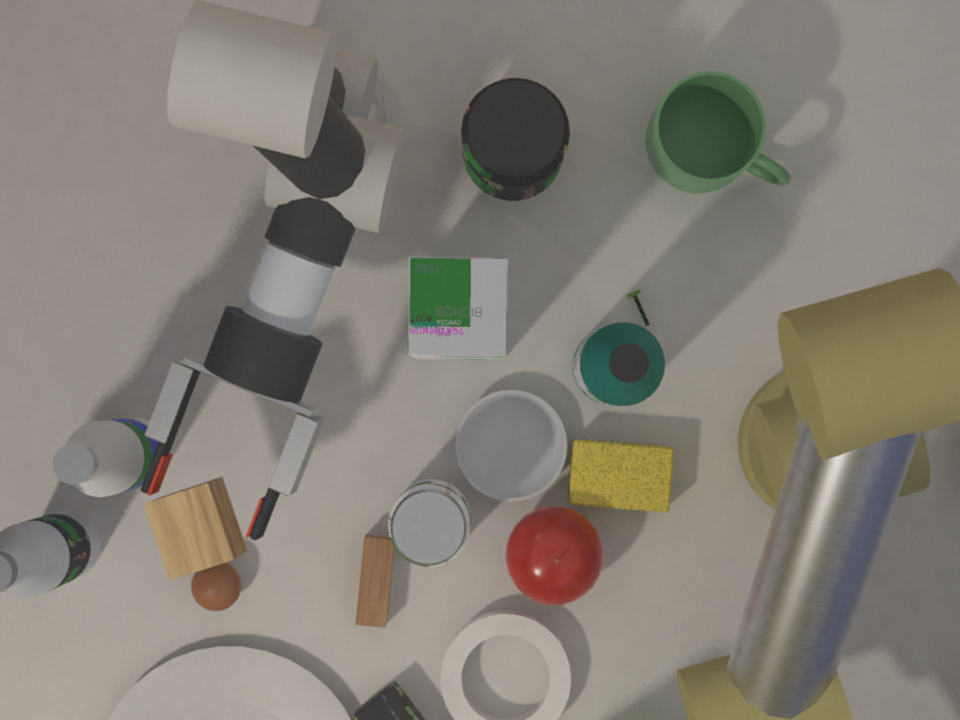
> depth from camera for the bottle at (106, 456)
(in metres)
1.32 metres.
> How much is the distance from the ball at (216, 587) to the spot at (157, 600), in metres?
It comes to 0.07 metres.
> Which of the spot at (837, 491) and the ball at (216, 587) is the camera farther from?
The ball at (216, 587) is more distant.
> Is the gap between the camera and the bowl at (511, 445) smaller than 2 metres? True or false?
True
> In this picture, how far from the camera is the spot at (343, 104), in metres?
It's about 1.37 metres away.
